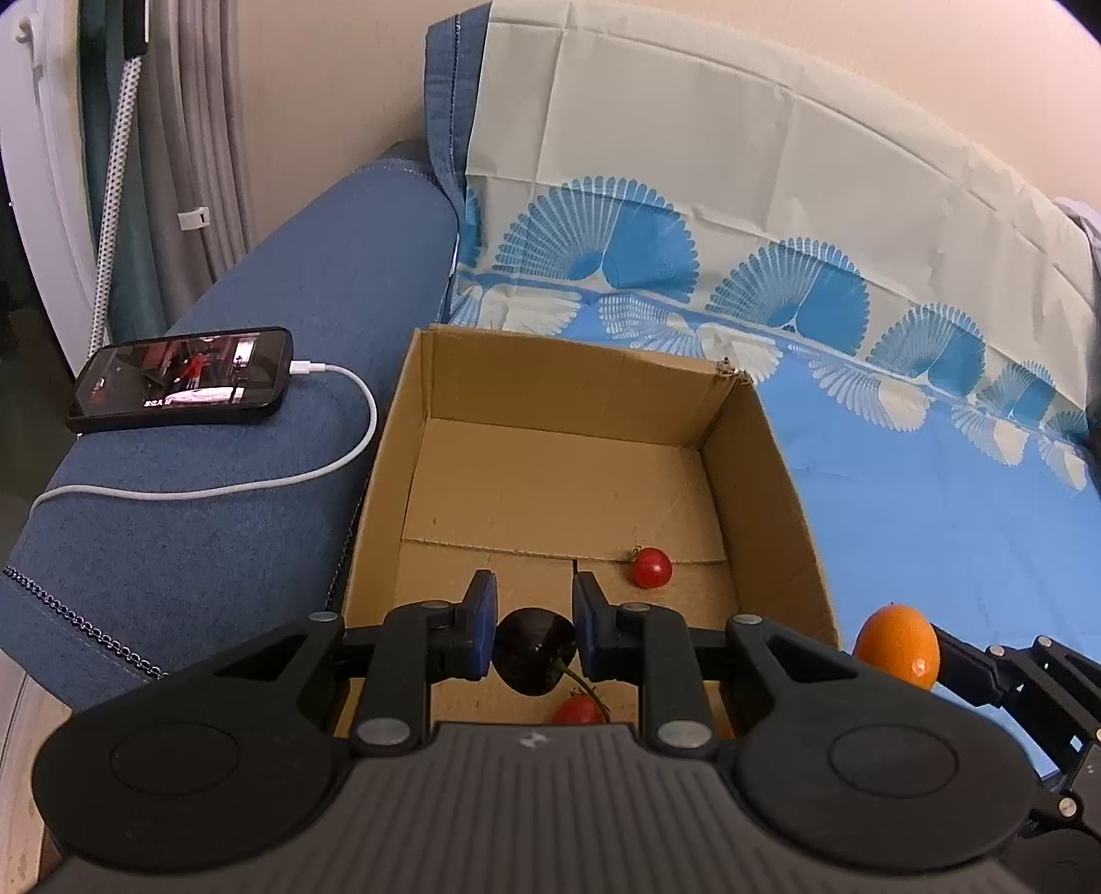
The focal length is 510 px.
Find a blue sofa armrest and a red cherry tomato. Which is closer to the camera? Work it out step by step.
Blue sofa armrest: pixel (241, 537), depth ≈ 24.0 cm
Red cherry tomato: pixel (651, 568), depth ≈ 37.2 cm
Compare the depths: 24.0 < 37.2
Closer: blue sofa armrest
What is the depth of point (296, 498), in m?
0.279
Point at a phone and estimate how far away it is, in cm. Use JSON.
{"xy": [183, 379], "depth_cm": 25.9}
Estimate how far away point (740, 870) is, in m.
0.035
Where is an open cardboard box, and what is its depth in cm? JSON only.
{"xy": [777, 475], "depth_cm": 35.7}
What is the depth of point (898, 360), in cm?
68.1
